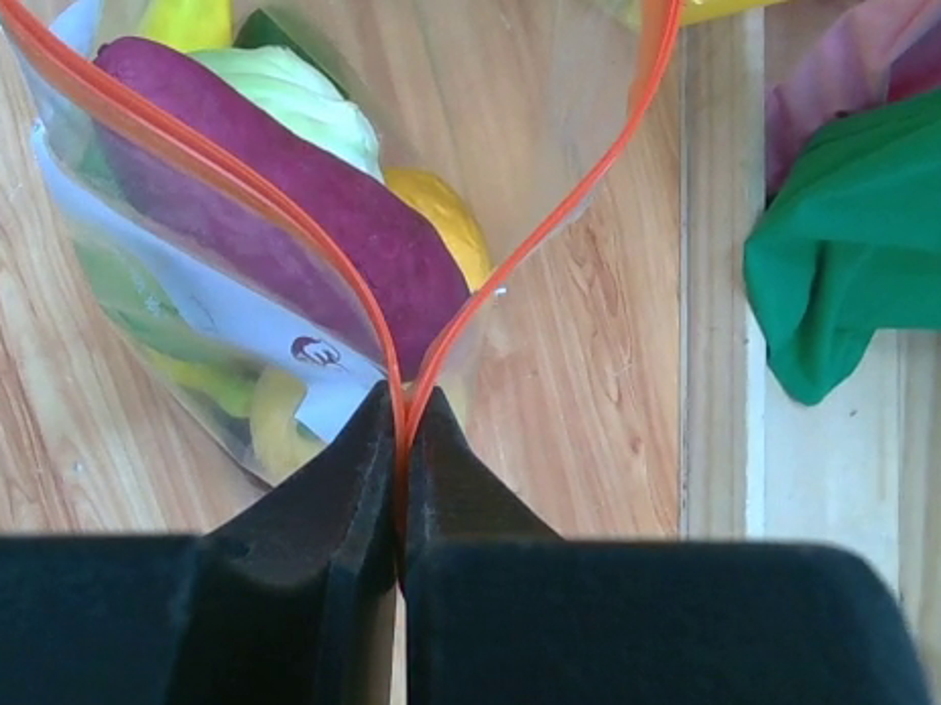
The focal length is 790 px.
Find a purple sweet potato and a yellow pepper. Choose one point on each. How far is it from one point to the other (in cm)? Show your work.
Purple sweet potato: pixel (389, 238), depth ~ 18.2 cm
Yellow pepper: pixel (190, 11), depth ~ 27.8 cm
Offset in the image plane ~ 11.7 cm
Depth offset = 27.8 - 18.2 = 9.6 cm
Straight-line distance = sqrt(offset in the image plane**2 + depth offset**2) = sqrt(11.7**2 + 9.6**2) = 15.1 cm
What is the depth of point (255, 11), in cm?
36.9
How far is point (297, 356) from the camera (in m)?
0.183
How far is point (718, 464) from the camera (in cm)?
46.9
